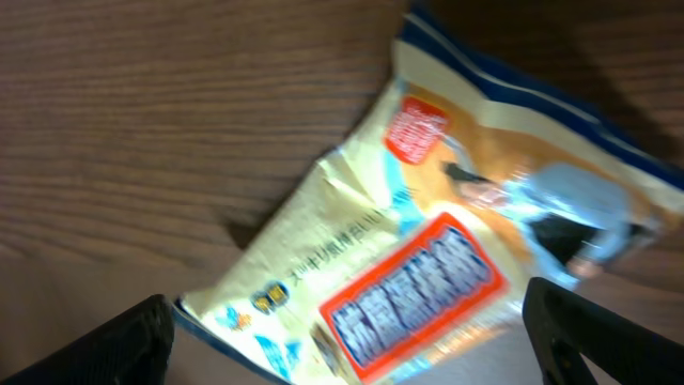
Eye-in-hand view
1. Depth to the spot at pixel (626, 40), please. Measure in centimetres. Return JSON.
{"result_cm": 14.1}
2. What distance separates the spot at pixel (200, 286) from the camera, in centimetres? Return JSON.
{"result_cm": 24.5}
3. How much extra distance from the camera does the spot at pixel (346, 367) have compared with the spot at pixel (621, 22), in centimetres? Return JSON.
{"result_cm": 3.3}
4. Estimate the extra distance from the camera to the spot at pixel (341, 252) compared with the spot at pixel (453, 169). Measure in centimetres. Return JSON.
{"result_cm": 3.3}
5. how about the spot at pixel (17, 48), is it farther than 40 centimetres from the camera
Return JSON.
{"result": false}
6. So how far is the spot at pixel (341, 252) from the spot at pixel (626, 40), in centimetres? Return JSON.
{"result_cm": 15.0}
